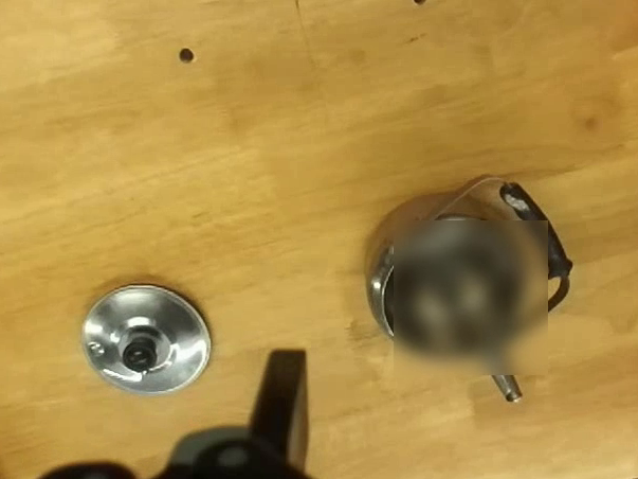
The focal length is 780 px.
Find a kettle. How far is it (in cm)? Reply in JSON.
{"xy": [466, 254], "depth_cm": 52.9}
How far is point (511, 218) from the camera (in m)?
0.557
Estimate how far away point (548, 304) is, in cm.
55.5
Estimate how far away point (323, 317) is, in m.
0.605
